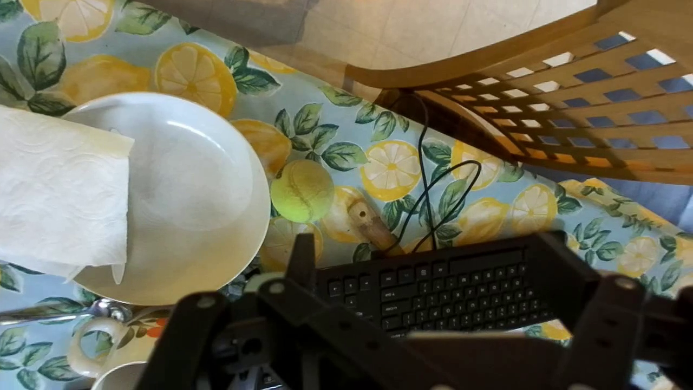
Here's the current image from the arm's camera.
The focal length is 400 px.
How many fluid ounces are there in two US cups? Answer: There are 16 US fluid ounces in two US cups.
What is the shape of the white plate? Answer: Round
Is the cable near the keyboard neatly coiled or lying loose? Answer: The cable is lying loose, with its strands crossing over each other.
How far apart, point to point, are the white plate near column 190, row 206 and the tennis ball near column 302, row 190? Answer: around 12.1 cm
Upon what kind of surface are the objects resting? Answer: The objects are resting on a table covered with a light blue cloth patterned with fruit and green leaves.
